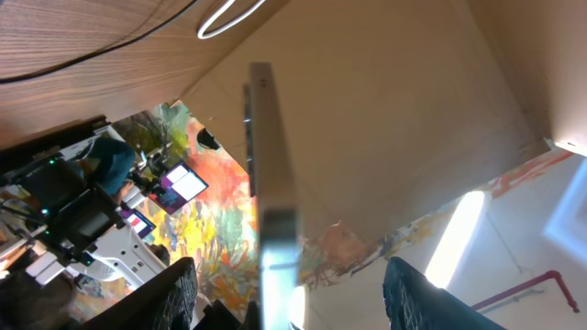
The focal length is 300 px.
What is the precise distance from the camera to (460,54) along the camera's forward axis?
77.9 cm

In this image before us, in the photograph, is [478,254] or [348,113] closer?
[348,113]

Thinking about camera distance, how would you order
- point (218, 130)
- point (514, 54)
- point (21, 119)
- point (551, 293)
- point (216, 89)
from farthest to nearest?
point (551, 293) → point (218, 130) → point (216, 89) → point (514, 54) → point (21, 119)

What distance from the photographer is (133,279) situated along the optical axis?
0.437 meters

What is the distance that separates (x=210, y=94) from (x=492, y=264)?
2504 millimetres

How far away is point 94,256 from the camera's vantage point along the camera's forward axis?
422 mm

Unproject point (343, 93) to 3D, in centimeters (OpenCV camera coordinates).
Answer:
(14.2, -20.8, 85.6)

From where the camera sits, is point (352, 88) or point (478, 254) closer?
point (352, 88)

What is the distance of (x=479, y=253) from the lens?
93.08 inches

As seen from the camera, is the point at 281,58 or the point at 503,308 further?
the point at 503,308

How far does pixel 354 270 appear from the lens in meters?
3.073

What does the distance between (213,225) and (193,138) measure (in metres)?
0.795

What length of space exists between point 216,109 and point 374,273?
267.8 cm

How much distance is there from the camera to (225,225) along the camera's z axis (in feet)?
8.733

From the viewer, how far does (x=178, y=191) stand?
7.889 ft

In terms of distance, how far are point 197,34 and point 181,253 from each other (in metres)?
2.585

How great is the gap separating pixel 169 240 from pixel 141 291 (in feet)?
9.399

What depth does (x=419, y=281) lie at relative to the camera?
7.4 cm

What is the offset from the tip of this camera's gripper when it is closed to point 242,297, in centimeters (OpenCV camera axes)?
(-52.1, 130.0, 291.4)

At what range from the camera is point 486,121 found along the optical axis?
0.851 meters

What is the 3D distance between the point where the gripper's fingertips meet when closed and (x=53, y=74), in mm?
345

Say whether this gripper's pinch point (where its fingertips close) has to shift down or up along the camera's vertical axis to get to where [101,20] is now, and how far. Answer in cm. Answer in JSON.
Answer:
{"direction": "up", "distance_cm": 17.1}

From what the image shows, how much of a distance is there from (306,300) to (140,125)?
239.4cm

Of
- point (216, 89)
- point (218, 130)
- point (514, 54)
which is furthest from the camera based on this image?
point (218, 130)

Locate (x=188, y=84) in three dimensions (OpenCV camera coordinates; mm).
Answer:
(-301, -232, 846)

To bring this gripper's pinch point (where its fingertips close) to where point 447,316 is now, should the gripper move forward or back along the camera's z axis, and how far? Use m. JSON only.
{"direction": "back", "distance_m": 0.035}

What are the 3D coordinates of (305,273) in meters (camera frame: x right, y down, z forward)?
(0.123, 1.119, 3.092)
